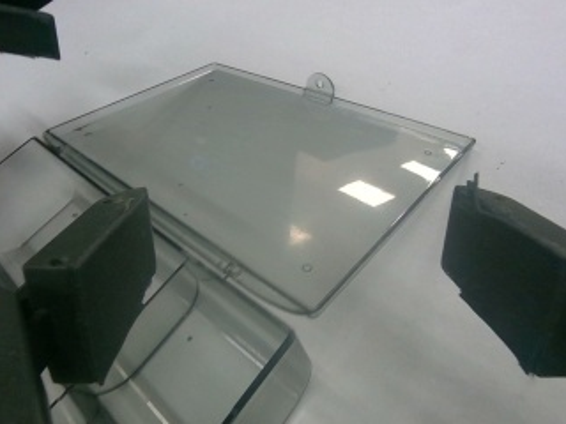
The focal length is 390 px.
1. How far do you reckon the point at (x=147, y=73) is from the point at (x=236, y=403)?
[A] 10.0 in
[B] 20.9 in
A
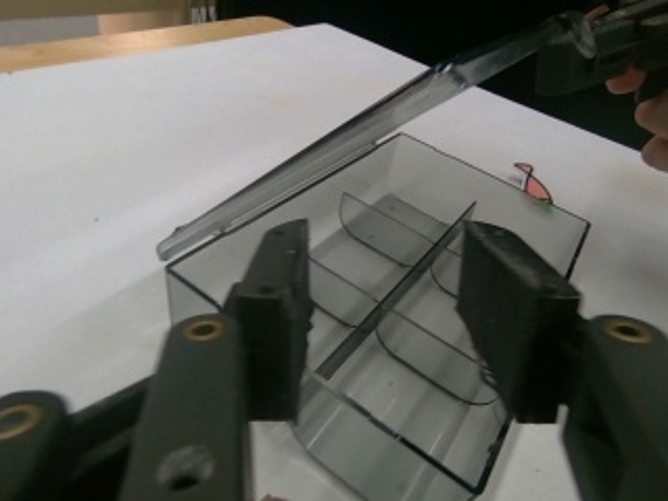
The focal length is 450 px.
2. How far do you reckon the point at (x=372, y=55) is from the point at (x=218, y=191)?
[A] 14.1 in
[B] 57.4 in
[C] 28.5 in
A
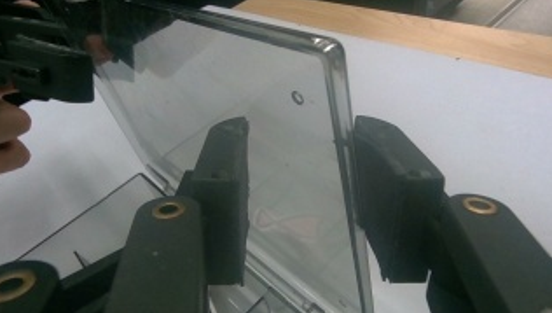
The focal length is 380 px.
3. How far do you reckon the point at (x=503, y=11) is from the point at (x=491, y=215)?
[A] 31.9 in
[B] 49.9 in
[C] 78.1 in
C
